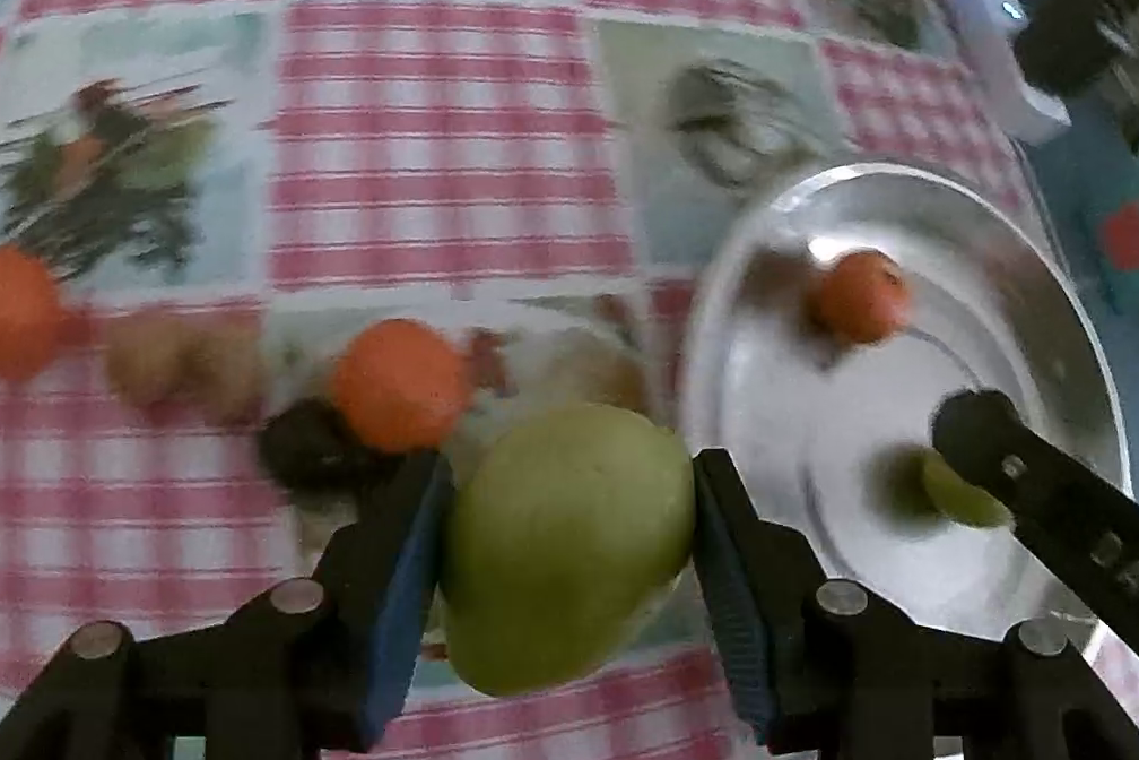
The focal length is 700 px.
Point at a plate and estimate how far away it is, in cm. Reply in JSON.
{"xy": [820, 422], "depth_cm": 23.2}
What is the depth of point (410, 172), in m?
0.226
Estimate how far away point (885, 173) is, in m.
0.245
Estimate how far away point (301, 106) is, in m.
0.225
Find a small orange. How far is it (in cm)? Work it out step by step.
Location: (400, 386)
Endpoints: (363, 443), (435, 331)
Span in pixels = √((435 − 363)² + (443 − 331)²) = 133 px
True span ≈ 3.5 cm
Depth = focal length × true span ÷ span in pixels = 700 × 3.5 ÷ 133 = 18.4 cm
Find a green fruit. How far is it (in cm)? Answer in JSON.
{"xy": [570, 524], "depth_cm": 9.6}
